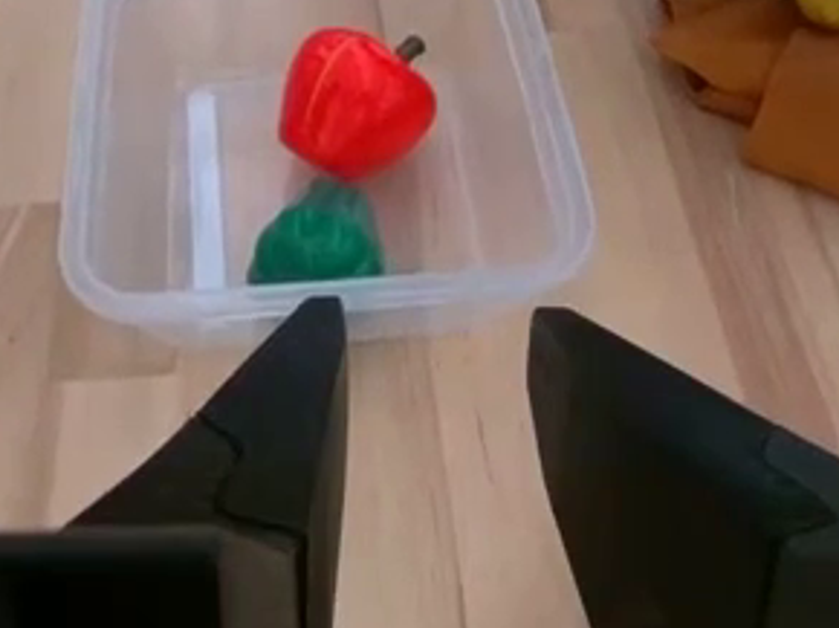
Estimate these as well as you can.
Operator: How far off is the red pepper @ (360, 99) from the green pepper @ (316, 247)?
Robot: Looks like 0.066 meters.
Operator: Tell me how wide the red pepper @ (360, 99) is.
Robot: About 0.057 meters, judging by the image.
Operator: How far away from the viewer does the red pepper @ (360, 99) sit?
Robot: 0.353 meters, roughly.
